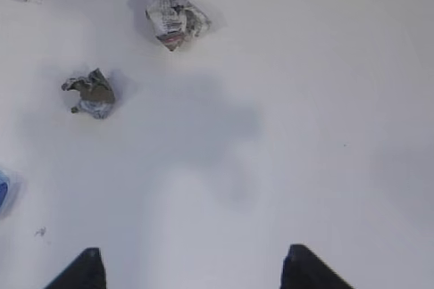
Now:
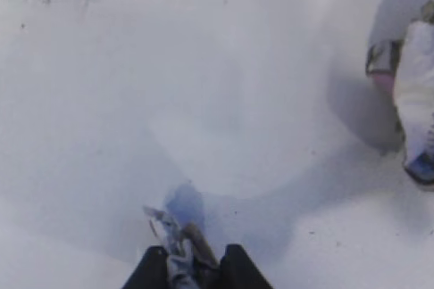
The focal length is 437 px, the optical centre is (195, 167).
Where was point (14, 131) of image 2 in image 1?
[13, 55]
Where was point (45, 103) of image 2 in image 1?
[25, 42]
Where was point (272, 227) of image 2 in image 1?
[123, 82]
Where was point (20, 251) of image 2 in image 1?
[17, 106]
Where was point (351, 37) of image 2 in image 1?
[138, 6]
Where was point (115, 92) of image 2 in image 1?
[53, 35]
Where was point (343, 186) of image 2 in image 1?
[148, 61]
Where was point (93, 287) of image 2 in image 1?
[50, 120]
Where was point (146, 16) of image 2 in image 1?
[62, 7]
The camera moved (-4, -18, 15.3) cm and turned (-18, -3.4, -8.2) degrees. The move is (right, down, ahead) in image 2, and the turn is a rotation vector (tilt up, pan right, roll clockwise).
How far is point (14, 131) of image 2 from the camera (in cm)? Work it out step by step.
In image 1: (13, 55)
Lens distortion: small
Without the rotation = (13, 55) rotated by (18, 3.4, 8.2) degrees = (48, -133)
Disparity in y = -133 - 131 = -264 px
Pixels from centre = -133 - 167 = -300 px
Depth = (focal length * move down - pixels from centre * move ahead) / disparity = (437 * (-18) - (-300) * 15.3) / (-264) = (-7866 - (-4590)) / (-264) = -3276 / (-264) = 12.4 cm
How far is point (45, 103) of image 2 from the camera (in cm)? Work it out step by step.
In image 1: (25, 42)
Lens distortion: small
Without the rotation = (25, 42) rotated by (18, 3.4, 8.2) degrees = (62, -148)
Disparity in y = -148 - 103 = -251 px
Pixels from centre = -148 - 167 = -315 px
Depth = (focal length * move down - pixels from centre * move ahead) / disparity = (437 * (-18) - (-315) * 15.3) / (-251) = (-7866 - (-4819.5)) / (-251) = -3046.5 / (-251) = 12.1 cm
